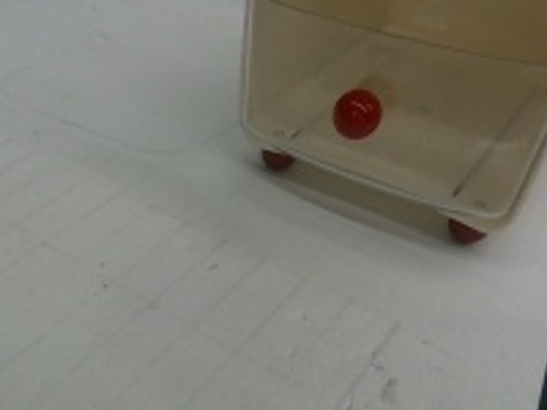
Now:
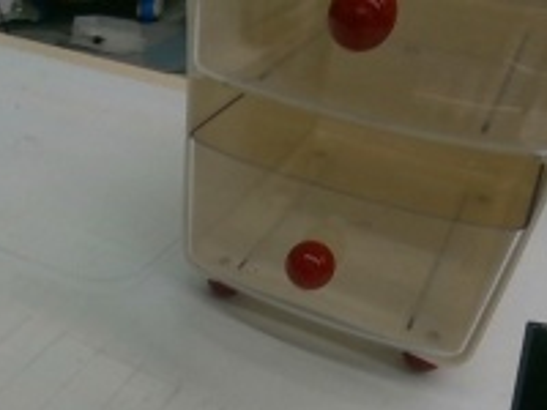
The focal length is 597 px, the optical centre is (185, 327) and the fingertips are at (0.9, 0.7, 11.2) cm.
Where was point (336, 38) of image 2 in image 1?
out of view
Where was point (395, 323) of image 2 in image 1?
[441, 191]
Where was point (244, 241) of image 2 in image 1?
[300, 118]
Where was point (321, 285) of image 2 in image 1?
[366, 135]
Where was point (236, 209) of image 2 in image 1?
[294, 87]
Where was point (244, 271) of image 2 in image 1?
[296, 141]
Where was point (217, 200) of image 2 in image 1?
[275, 75]
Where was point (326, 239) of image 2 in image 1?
[376, 90]
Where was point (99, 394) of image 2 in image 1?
[149, 241]
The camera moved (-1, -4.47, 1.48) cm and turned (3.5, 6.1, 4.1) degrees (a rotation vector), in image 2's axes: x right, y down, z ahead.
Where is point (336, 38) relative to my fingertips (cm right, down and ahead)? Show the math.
In image 1: out of view, so can't triangulate
Depth ≈ 16.8 cm
Right of the camera = (x − centre x) × depth ÷ focal length = (336 − 185) × 16.8 ÷ 597 = 4.2 cm
Down from the camera = (y − centre y) × depth ÷ focal length = (38 − 327) × 16.8 ÷ 597 = -8.1 cm
From the fingertips = (right, down, depth) − fingertips = (4.2, -8.1, 16.8) − (0.9, 0.7, 11.2) = (3.3, -8.8, 5.6) cm
Between the fingers? no
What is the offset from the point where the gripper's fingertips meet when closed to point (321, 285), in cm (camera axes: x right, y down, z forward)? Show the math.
In image 1: (366, 135)
Lens distortion: small
Corrected for the turn = (366, 135) rotated by (-3.5, -6.1, -4.1) degrees = (284, 169)
Shift in y = 169 − 285 = -116 px
Pixels from centre = 169 − 327 = -158 px
Depth = (focal length × move down − pixels from centre × move ahead) ÷ shift = (597 × (-4.47) − (-158) × 1.48) ÷ (-116) = (-2668.59 − (-233.84)) ÷ (-116) = -2434.75 ÷ (-116) = 21.0 cm
Right of the camera = (x − centre x) × depth ÷ focal length = (321 − 185) × 21.0 ÷ 597 = 4.8 cm
Down from the camera = (y − centre y) × depth ÷ focal length = (285 − 327) × 21.0 ÷ 597 = -1.5 cm
From the fingertips = (right, down, depth) − fingertips = (4.8, -1.5, 21.0) − (0.9, 0.7, 11.2) = (3.9, -2.2, 9.8) cm
Between the fingers? no
